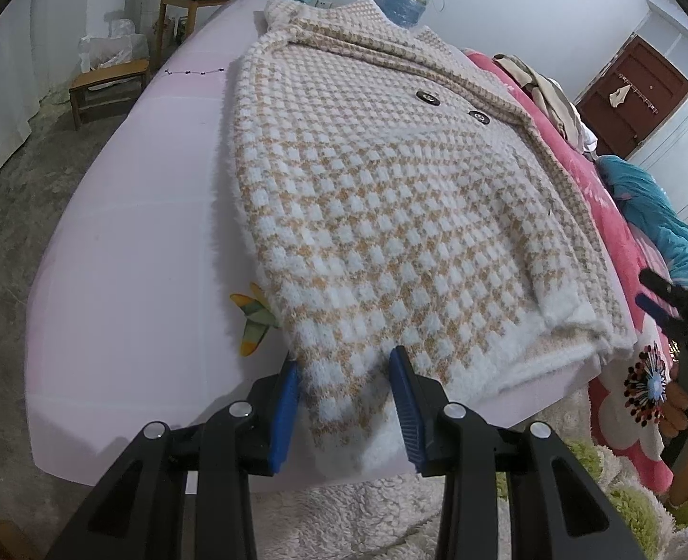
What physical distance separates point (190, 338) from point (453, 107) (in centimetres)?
34.0

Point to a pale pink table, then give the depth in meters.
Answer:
[143, 231], 0.114 meters

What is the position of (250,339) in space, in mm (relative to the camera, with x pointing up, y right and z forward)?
(-24, -38, 112)

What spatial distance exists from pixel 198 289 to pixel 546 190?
0.350 m

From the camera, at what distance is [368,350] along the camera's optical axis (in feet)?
0.365

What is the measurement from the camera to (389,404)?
10.6 cm

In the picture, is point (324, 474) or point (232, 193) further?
point (232, 193)

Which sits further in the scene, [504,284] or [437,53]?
[437,53]

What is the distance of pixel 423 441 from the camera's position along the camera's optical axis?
0.069 m

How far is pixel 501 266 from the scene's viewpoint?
0.148 meters

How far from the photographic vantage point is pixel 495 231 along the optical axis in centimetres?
15.7

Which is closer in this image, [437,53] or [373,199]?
[373,199]

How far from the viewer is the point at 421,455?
6.5 centimetres

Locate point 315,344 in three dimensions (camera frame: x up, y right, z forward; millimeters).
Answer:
(-23, -10, 101)

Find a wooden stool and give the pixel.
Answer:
(110, 73)

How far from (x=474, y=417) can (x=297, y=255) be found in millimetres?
85

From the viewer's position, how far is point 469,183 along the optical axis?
167 millimetres

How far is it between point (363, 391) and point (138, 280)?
10.6 centimetres

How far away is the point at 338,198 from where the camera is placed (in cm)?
13.7
